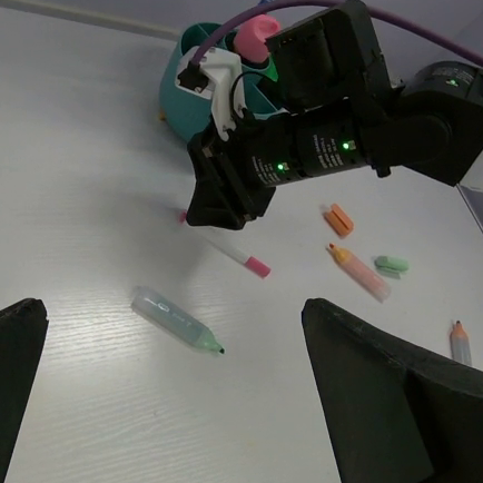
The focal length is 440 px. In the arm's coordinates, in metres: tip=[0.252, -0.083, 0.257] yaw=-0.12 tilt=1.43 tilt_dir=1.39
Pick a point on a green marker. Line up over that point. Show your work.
Green marker: at (150, 305)
Going straight down, the gripper lands at: (61, 422)
Offset right in the picture ≈ 0.066 m
Offset up in the picture ≈ 0.109 m
Picture right, in the arm's axes = (cos(yaw), sin(yaw)) = (cos(-0.12), sin(-0.12)) = (0.993, -0.120)
Picture up, in the arm's axes = (-sin(yaw), cos(yaw)) = (0.120, 0.993)
Move = offset right × picture right + offset up × picture up = 0.066 × (0.993, -0.120) + 0.109 × (0.120, 0.993) = (0.079, 0.100) m
Goal = tip + move = (0.252, -0.083) + (0.079, 0.100) = (0.331, 0.017) m
Length of the move = √(0.079² + 0.100²) = 0.127 m
Already lined up (within 0.02 m)? 0.127 ≥ 0.02, so no
